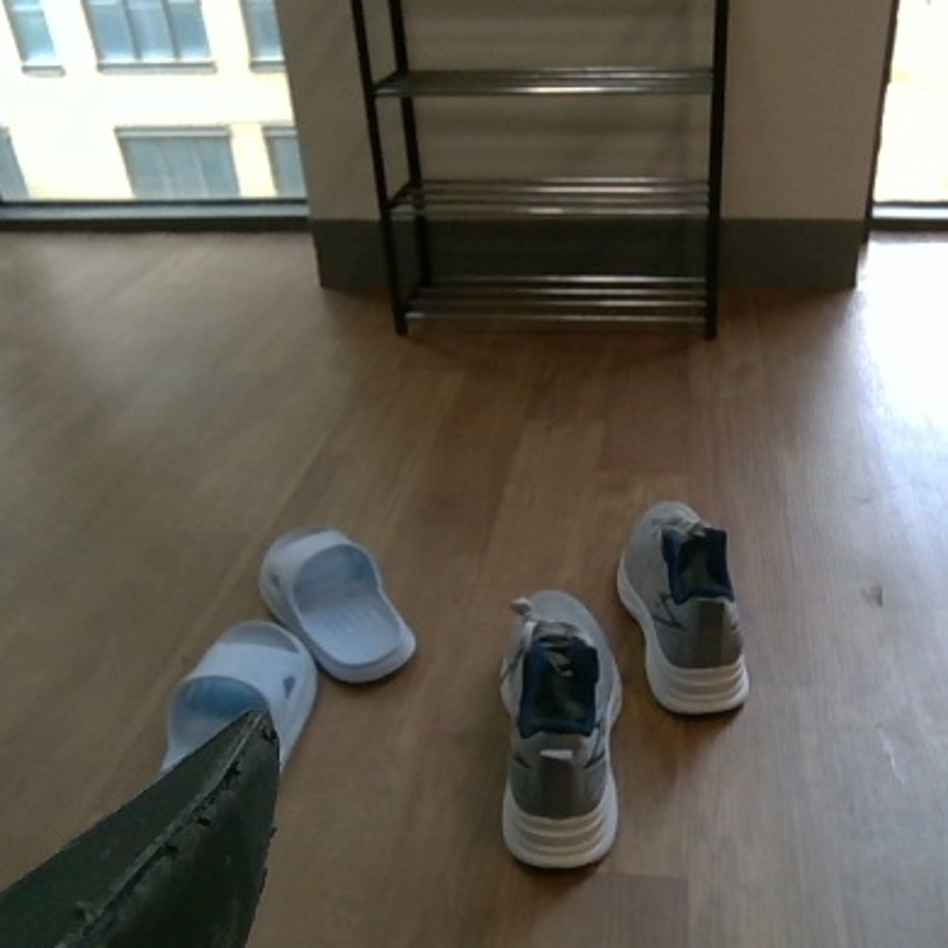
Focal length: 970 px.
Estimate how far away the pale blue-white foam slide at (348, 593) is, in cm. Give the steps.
Real size ≈ 9.4 cm
Edge pixels: (301, 639), (376, 568)
Size in pixels = √((376 - 301)² + (639 - 568)²) = 103 px
Depth = focal length × real size / size in pixels = 970 × 9.4 / 103 = 88.5 cm
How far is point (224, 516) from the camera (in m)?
1.09
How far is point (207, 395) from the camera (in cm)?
137.0
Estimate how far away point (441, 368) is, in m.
1.44
